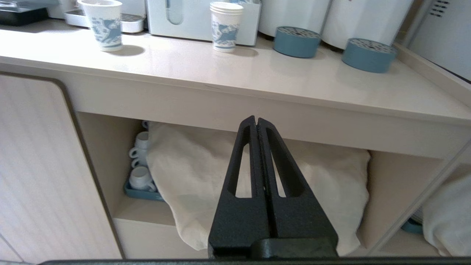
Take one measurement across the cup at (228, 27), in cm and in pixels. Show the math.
Real size ≈ 6.2 cm
Opposite edges: (211, 25), (238, 29)
Size in pixels = sqrt((238 - 211)^2 + (29 - 25)^2) = 27 px
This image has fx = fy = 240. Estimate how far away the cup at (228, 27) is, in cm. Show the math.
Depth = focal length * real size / size in pixels = 240 * 6.2 / 27 = 55.1 cm
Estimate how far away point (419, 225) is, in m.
0.80
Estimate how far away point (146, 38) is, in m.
0.61
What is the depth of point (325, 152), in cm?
76.2
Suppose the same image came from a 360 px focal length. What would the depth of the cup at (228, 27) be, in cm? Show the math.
Depth = focal length * real size / size in pixels = 360 * 6.2 / 27 = 82.7 cm
